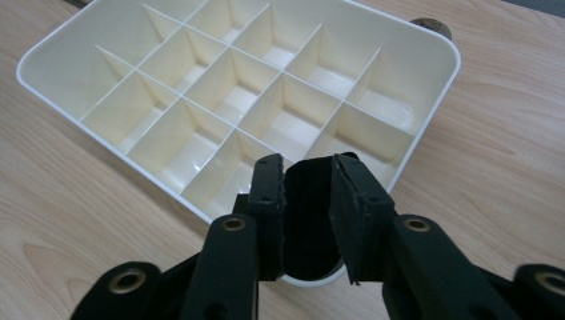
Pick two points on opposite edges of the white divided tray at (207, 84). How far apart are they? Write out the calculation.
Physical size ≈ 28.4 cm
Edges: (59, 111), (433, 111)
Apparent size = 433 - 59 = 374 px
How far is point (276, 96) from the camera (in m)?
0.253
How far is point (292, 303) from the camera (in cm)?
21.1
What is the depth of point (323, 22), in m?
0.259
